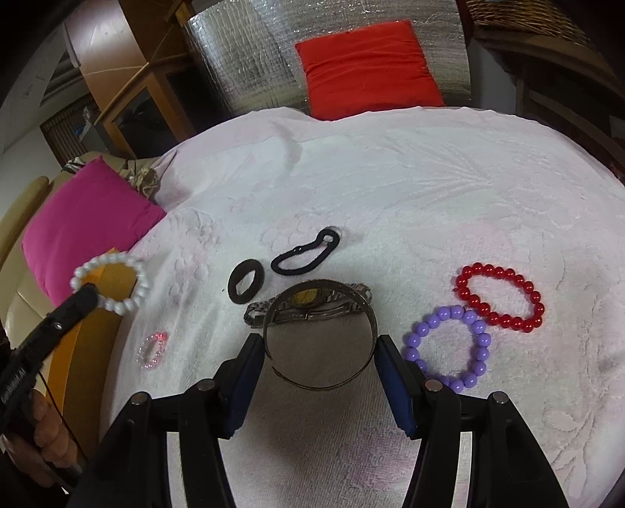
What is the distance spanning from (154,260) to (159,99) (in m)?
0.727

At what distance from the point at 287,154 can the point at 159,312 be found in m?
0.320

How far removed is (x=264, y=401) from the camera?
0.147 m

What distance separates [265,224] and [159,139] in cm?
88.4

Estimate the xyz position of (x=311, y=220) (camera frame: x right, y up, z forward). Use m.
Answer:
(-0.004, 0.055, 0.240)

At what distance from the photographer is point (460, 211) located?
18.4 cm

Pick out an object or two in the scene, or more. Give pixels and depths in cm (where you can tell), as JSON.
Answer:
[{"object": "black hair tie", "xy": [307, 256]}, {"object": "thin metal bangle", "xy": [320, 336]}, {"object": "brown hair tie", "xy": [245, 285]}, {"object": "red bead bracelet", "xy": [502, 297]}, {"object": "metal watch", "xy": [313, 307], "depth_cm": 18.0}, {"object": "small pink bead ring", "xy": [153, 350]}]

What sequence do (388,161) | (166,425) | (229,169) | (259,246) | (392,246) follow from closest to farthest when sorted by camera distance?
1. (166,425)
2. (392,246)
3. (259,246)
4. (388,161)
5. (229,169)

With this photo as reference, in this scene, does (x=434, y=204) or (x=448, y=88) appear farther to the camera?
(x=448, y=88)

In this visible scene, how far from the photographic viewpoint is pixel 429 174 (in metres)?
0.232

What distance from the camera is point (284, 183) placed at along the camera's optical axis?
31.8 centimetres

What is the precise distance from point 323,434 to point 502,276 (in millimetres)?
163

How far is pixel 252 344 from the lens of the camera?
109mm

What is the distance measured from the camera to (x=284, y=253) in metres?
0.227

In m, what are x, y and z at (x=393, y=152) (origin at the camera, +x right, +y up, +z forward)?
(0.106, 0.166, 0.286)

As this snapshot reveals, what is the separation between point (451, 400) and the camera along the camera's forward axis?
0.217 ft

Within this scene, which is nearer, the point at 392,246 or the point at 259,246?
the point at 392,246

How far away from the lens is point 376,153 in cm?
29.8
